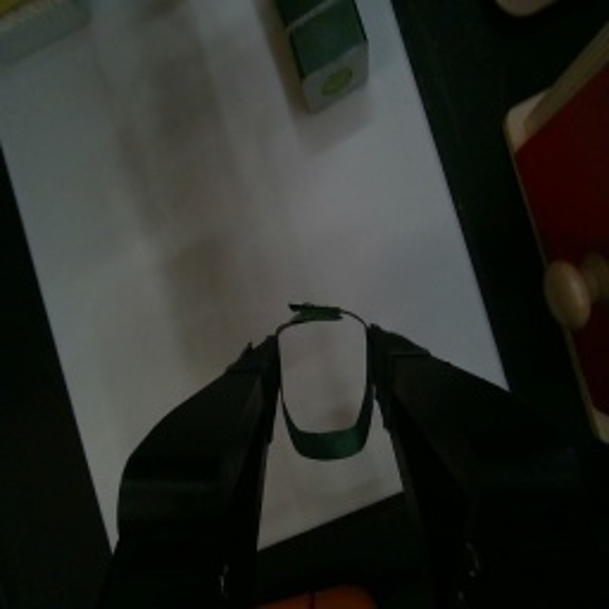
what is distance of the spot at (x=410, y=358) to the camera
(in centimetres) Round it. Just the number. 11
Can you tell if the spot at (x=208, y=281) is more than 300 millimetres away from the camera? no
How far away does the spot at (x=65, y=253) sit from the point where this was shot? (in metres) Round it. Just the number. 0.26
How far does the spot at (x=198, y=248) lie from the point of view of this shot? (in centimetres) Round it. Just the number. 24
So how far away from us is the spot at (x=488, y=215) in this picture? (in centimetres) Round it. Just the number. 21
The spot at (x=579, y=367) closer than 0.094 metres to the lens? no
